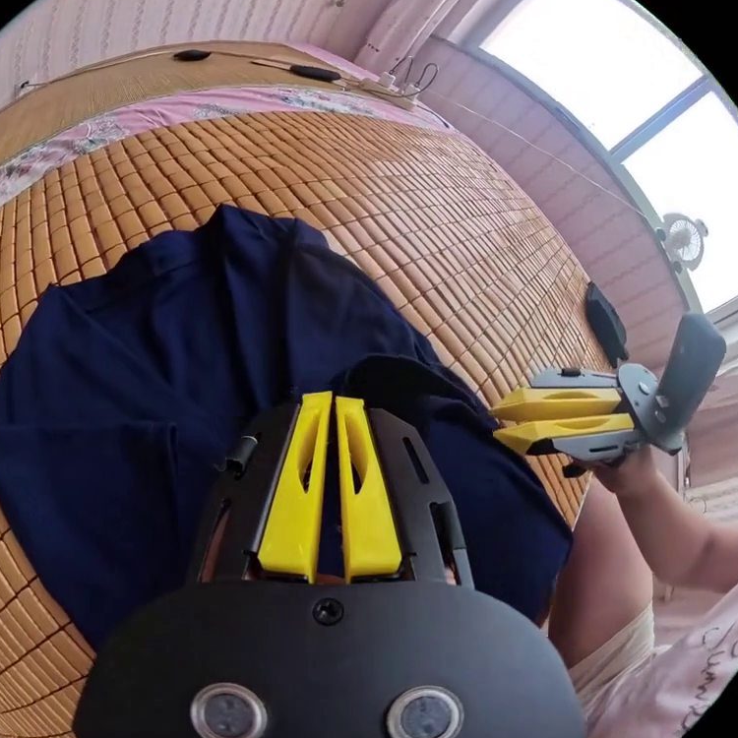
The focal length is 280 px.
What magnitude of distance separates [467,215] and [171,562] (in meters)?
0.689

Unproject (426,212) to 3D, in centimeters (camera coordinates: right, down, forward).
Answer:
(10.5, -27.5, 44.0)

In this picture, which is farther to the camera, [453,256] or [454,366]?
[453,256]

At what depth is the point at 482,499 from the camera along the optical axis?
0.894 feet

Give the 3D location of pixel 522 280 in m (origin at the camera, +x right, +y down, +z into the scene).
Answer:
(0.318, -0.184, 0.510)

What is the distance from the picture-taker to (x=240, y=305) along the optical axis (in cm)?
22.4

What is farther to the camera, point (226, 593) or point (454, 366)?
point (454, 366)

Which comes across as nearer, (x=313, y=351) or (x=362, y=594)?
(x=362, y=594)

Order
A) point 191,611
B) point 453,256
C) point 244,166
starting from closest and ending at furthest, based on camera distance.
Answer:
point 191,611, point 244,166, point 453,256

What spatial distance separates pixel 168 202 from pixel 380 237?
0.877 feet

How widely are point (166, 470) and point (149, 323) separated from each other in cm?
12.5

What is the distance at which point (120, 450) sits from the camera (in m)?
0.143

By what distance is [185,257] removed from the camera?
21.0cm

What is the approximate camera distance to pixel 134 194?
0.705 feet

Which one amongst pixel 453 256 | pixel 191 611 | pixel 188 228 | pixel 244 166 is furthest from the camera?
pixel 453 256

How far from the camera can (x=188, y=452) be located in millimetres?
167

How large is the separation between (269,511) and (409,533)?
1.53 inches

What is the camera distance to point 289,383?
0.223 metres

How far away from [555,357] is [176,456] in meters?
0.589

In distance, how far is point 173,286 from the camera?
202 mm

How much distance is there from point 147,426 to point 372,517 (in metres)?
0.186

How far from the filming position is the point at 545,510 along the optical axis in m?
0.309

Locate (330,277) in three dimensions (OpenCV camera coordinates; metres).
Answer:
(-0.038, -0.092, 0.269)
